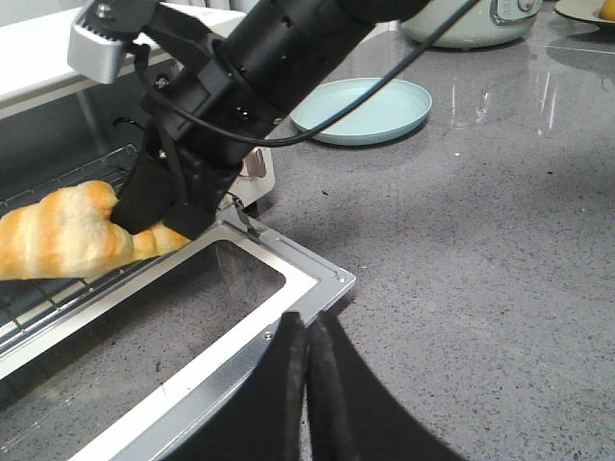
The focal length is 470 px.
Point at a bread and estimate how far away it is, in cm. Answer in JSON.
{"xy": [62, 235], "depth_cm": 30.0}
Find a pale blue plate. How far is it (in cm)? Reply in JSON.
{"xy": [400, 106], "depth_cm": 66.0}
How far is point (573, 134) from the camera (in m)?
0.546
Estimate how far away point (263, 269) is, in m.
0.399
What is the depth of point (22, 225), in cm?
30.1
